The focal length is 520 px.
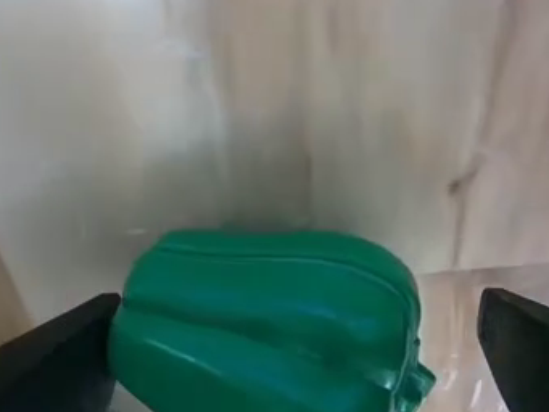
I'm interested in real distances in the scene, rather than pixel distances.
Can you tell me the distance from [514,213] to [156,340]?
0.258 feet

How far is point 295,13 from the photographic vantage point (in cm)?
8.4

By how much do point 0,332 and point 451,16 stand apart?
0.391 feet

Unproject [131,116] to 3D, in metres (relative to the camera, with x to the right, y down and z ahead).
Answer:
(-0.026, -0.016, 0.092)

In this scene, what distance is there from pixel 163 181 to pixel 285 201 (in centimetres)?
2.5

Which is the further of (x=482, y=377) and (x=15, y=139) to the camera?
(x=482, y=377)

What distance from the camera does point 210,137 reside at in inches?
3.77

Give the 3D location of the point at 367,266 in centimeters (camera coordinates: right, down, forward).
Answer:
(1.6, 1.1, 9.3)

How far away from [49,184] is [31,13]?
32 millimetres

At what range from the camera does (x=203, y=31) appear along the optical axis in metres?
0.084

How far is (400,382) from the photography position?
92mm

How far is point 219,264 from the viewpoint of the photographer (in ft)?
0.310

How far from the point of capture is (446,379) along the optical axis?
0.149 m

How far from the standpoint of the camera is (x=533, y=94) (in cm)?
9.6

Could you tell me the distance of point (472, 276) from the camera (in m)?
0.124

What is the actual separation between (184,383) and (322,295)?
0.094 ft

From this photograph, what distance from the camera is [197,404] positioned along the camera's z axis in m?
0.089

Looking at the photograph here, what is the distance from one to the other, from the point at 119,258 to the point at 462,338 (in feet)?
0.297

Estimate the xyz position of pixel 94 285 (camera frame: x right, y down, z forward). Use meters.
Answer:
(-0.041, 0.018, 0.116)

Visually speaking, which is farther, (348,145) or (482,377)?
(482,377)

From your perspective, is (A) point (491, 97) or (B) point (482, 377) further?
(B) point (482, 377)
